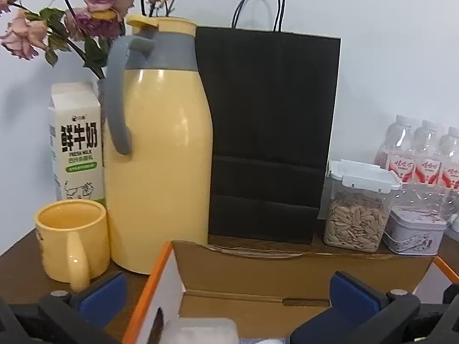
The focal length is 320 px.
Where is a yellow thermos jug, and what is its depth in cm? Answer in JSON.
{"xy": [158, 167], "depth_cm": 34.6}
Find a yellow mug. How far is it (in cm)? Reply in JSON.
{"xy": [71, 241], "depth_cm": 31.1}
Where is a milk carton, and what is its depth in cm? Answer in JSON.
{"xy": [75, 141], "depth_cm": 42.4}
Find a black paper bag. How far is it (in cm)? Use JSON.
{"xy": [266, 133], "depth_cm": 46.6}
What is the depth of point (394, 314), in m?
0.080
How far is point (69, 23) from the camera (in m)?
0.409
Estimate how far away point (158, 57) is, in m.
0.323
